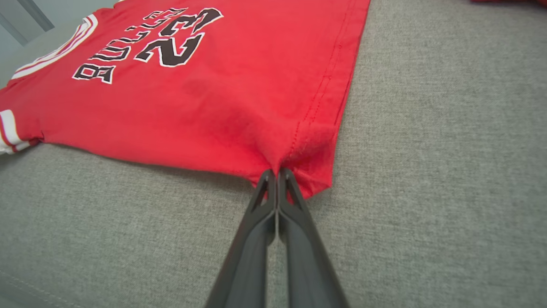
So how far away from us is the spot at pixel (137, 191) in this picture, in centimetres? 14.5cm
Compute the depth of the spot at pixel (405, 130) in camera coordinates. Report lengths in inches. 5.1in
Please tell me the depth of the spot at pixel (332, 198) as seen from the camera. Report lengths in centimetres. 11.9cm
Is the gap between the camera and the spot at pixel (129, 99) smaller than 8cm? no
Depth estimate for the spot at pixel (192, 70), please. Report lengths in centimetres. 18.7cm
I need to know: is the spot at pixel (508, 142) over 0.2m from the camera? no
